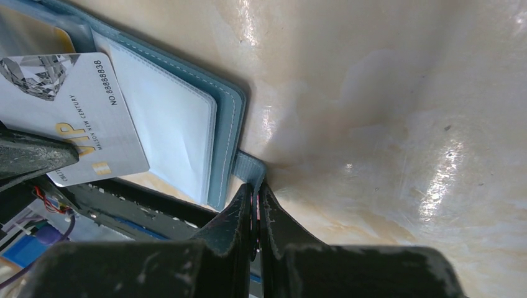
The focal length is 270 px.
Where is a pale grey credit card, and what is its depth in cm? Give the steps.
Pixel: (63, 103)
Endpoints: (7, 126), (125, 105)
Size in the image = √((125 - 7)² + (126 - 105)²) = 120 px
Actual size ≈ 5.5 cm
Distance = focal length · actual size / size in the image = 270 · 5.5 / 120 = 12.4 cm
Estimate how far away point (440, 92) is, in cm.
7.6
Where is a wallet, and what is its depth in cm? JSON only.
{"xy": [189, 139], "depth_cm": 13.0}
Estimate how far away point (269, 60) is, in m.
0.09
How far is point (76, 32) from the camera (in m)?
0.11
